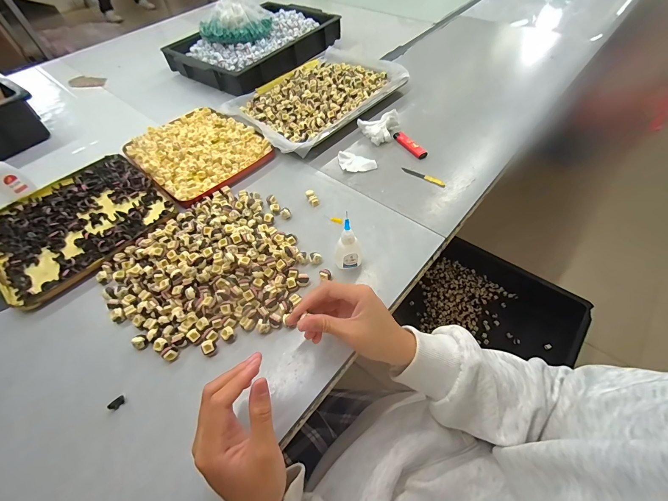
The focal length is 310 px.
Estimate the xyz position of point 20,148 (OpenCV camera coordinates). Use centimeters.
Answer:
(-64.2, -20.9, 62.6)

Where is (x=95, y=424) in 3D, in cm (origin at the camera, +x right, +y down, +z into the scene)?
(-24.6, 17.9, 31.4)

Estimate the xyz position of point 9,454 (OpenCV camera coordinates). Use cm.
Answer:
(-32.3, 20.3, 30.3)

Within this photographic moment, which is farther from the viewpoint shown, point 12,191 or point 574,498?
point 12,191

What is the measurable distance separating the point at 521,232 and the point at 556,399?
6.374ft

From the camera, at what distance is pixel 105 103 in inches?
29.83

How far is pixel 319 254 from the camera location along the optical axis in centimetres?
42.2

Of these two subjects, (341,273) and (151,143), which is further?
(151,143)

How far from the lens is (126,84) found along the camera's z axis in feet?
2.623

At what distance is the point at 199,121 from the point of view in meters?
0.637

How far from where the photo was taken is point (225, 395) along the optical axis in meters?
0.241

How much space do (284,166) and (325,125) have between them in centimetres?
12.7

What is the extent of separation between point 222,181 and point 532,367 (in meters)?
0.510

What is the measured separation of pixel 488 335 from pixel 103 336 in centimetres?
98.3

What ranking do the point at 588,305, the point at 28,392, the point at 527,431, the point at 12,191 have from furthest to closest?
the point at 588,305 → the point at 12,191 → the point at 28,392 → the point at 527,431

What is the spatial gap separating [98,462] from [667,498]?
17.60 inches

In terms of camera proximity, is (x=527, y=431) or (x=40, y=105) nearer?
(x=527, y=431)

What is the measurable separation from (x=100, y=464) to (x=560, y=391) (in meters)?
0.467

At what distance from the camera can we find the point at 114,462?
0.969ft

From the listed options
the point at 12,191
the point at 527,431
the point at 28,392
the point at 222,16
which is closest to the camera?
the point at 527,431

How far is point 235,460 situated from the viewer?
23.5cm

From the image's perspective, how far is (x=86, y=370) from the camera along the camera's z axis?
35.8 cm

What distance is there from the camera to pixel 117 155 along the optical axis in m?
0.576
